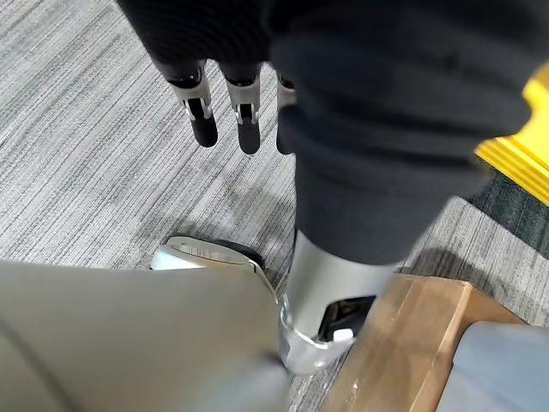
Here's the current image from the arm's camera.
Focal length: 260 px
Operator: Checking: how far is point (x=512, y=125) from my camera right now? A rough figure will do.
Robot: 6 centimeters.
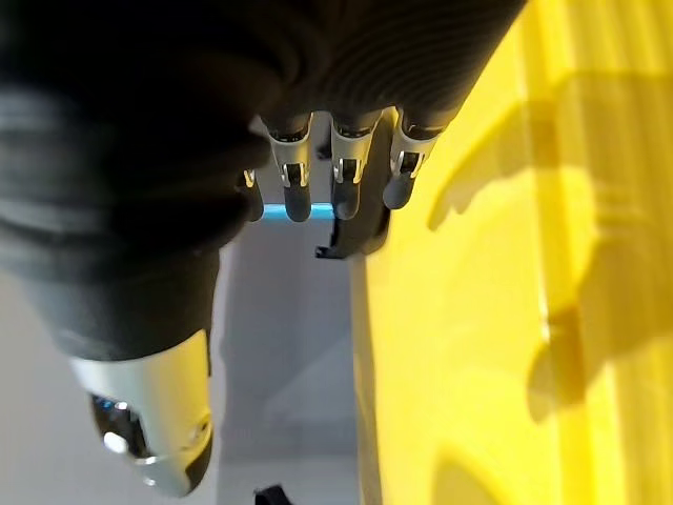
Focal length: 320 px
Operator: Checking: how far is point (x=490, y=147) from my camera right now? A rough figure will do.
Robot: 17 centimeters.
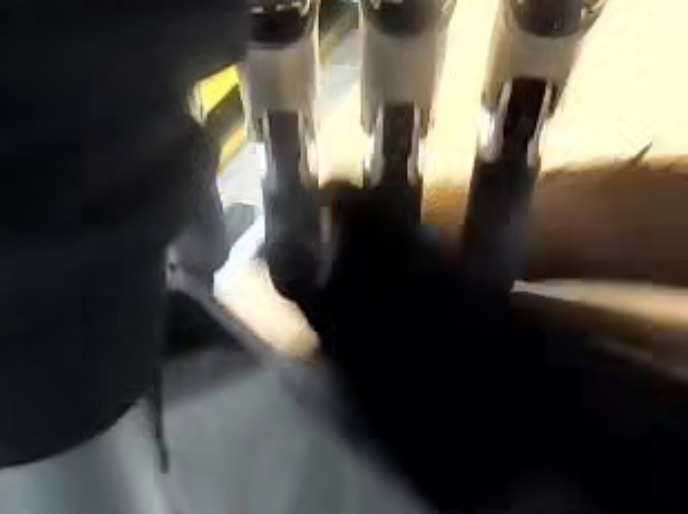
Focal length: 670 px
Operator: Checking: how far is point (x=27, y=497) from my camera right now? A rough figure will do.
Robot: 9 centimeters.
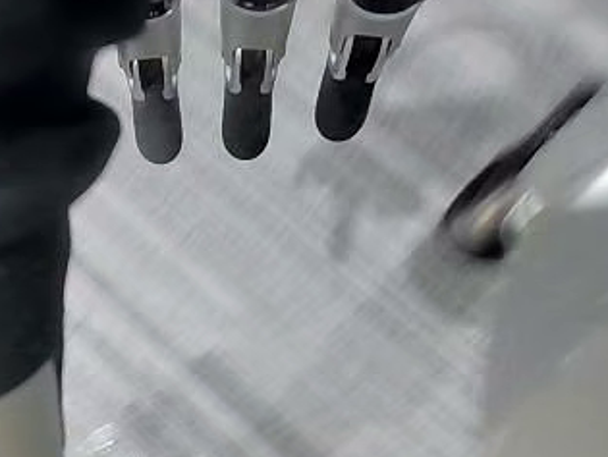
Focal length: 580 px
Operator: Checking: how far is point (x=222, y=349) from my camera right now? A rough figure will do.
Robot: 57 centimeters.
